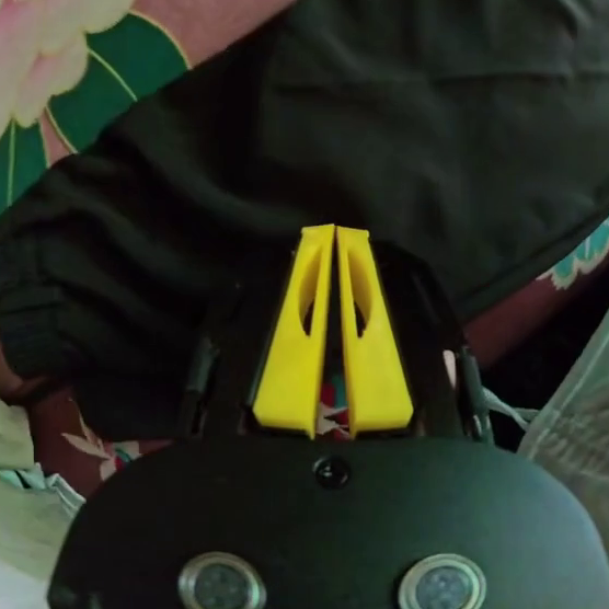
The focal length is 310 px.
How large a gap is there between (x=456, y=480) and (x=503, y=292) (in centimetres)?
17.0

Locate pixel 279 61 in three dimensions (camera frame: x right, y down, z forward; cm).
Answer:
(-1.6, -12.6, 13.0)

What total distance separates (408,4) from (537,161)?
0.446ft

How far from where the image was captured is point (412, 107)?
146 mm

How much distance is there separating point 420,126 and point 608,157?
180mm

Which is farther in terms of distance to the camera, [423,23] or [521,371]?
[521,371]

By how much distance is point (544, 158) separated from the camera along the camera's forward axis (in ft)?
0.507

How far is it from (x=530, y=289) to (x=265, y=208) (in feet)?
0.663

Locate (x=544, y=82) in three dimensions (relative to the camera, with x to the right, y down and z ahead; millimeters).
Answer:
(170, -148, 136)

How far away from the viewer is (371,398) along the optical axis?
0.230 ft

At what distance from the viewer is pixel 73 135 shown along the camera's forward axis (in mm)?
167

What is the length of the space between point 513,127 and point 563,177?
0.058 metres

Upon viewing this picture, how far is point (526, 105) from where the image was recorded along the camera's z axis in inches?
5.63

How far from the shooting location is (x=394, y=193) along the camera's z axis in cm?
16.0

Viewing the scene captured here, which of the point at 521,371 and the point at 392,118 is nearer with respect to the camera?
the point at 392,118

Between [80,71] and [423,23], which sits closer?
[423,23]

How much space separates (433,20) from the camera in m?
0.122

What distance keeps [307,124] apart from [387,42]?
7.2cm

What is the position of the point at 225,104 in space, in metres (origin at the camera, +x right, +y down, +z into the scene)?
(-0.047, -0.108, 0.146)

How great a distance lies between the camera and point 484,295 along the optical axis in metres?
0.178

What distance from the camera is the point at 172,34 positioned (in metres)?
0.145
